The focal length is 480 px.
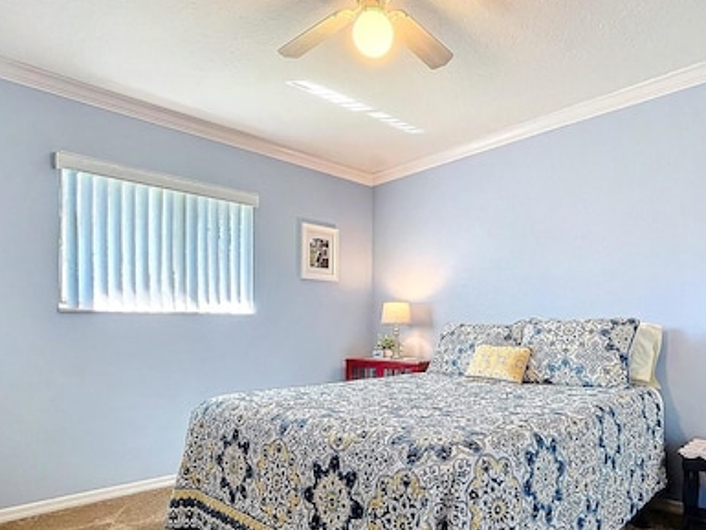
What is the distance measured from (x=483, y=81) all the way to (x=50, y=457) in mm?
3468

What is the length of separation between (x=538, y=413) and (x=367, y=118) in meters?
2.56

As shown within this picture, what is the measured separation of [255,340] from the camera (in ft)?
12.9

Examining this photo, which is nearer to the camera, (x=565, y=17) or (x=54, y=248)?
(x=565, y=17)

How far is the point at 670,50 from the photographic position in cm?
261

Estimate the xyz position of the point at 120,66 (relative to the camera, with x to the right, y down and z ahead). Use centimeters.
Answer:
(-131, -110, 308)

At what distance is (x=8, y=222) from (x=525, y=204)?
3349mm

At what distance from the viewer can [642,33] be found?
249 centimetres

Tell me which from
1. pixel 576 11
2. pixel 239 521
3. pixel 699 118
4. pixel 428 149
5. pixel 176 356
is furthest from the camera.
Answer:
pixel 428 149

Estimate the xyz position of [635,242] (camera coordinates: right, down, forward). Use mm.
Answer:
(1841, -131, 2972)

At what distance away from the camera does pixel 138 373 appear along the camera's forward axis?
3355 mm

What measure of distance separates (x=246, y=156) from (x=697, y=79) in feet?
10.3

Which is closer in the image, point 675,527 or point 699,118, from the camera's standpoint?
point 675,527

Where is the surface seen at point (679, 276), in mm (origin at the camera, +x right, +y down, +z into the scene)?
(2002, 74, 2747)

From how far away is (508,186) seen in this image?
12.3ft

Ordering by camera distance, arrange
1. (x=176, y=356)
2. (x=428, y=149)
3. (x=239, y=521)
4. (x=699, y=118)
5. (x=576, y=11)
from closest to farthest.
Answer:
(x=239, y=521)
(x=576, y=11)
(x=699, y=118)
(x=176, y=356)
(x=428, y=149)

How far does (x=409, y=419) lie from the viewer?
5.69ft

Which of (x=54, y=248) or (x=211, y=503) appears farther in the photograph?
(x=54, y=248)

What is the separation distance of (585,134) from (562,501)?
264 cm

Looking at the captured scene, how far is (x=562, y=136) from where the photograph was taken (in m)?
3.45

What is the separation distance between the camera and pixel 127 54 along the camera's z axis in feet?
9.64

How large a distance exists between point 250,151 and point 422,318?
78.8 inches

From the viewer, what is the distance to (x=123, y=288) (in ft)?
11.1
